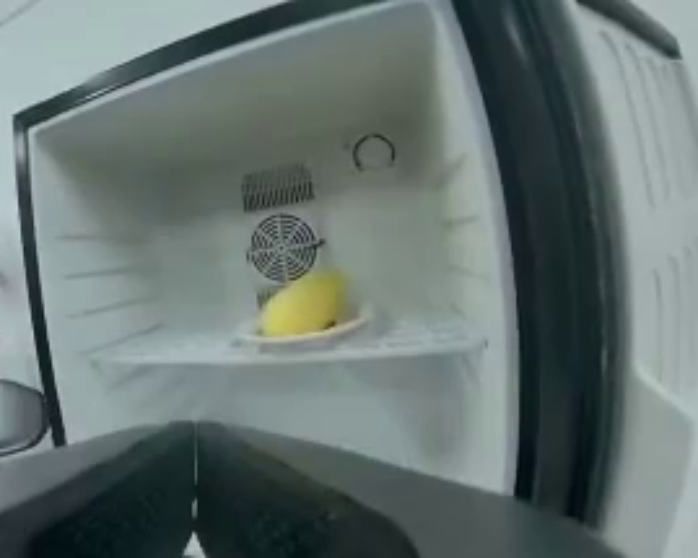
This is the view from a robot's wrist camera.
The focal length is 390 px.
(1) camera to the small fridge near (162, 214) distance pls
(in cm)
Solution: It's 46.4 centimeters away.
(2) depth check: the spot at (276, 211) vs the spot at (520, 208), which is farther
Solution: The spot at (276, 211) is farther.
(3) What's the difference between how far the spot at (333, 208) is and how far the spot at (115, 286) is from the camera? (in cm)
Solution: Depth difference is 7.4 centimeters.
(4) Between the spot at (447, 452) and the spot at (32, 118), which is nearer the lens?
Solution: I'd say the spot at (32, 118).
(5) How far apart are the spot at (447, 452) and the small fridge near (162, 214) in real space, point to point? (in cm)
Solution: approx 44.8 centimeters
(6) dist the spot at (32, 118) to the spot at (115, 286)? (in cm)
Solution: Around 20.3 centimeters.
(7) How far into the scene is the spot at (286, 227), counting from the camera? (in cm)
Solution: 45.1 centimeters from the camera.
